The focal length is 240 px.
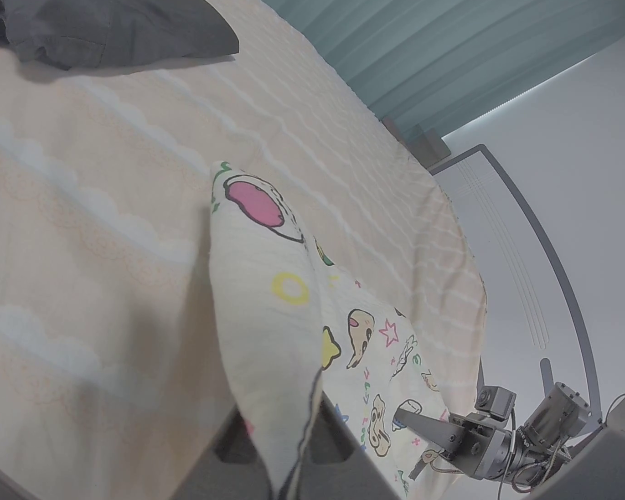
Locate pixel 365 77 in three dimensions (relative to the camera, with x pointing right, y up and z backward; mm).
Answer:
(348, 1048, -1242)

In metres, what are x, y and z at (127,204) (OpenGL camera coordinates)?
(-0.107, 0.027, -0.112)

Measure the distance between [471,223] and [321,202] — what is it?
3.685 ft

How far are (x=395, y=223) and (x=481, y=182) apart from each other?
1031 millimetres

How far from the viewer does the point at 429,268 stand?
1.867ft

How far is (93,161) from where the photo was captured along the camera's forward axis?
10.0 cm

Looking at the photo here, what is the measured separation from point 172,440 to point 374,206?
432 mm

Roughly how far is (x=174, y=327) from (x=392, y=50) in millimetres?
1637

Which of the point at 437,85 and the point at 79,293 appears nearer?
the point at 79,293

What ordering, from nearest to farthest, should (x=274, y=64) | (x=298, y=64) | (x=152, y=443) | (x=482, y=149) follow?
(x=152, y=443), (x=274, y=64), (x=298, y=64), (x=482, y=149)

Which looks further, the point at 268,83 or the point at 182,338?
the point at 268,83

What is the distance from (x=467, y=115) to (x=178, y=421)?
78.47 inches

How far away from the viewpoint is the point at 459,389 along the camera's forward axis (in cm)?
48.2

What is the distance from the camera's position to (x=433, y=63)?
3.698ft

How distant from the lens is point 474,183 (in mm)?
1164

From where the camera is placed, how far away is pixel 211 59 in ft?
0.764

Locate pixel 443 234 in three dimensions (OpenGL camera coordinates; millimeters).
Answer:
(421, 47, -714)

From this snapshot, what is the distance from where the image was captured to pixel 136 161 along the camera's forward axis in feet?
0.406

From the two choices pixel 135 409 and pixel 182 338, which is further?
pixel 182 338

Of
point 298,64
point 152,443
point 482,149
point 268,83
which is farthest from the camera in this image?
point 482,149

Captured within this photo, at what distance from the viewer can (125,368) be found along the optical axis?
0.082m

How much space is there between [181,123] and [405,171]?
865 millimetres

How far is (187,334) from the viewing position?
0.113m
